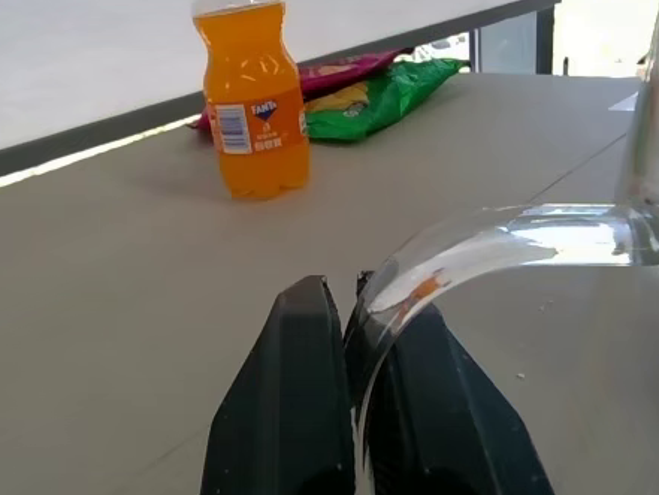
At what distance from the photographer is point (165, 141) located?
0.57 meters

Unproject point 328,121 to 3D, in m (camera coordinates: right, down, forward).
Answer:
(-0.002, -0.107, 0.499)

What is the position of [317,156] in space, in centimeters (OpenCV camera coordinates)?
(-1.0, -7.3, 46.9)

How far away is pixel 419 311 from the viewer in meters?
0.08

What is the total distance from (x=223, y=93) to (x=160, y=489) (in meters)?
0.27

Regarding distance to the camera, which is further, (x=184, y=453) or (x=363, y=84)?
(x=363, y=84)

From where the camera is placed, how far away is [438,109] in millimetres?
547

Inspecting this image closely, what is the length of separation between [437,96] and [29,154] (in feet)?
1.50

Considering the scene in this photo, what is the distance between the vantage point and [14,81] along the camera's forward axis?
2.041ft

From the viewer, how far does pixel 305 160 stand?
16.19 inches

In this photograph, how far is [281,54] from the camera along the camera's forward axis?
38.1 cm

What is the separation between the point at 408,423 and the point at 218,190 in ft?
1.24

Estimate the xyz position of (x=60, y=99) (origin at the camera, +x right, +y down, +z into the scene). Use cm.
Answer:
(-31.7, -17.5, 66.6)

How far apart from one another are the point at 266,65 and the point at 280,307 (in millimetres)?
321

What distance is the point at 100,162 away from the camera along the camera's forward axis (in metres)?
0.53

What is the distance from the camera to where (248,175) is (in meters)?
0.40

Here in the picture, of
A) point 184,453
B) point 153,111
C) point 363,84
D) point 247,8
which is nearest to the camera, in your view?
point 184,453

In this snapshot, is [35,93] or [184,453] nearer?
[184,453]

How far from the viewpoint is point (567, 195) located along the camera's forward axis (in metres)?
0.32

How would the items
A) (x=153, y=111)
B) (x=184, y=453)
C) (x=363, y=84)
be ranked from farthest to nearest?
(x=153, y=111) → (x=363, y=84) → (x=184, y=453)

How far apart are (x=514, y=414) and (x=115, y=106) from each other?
29.05 inches

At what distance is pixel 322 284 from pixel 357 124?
0.42m
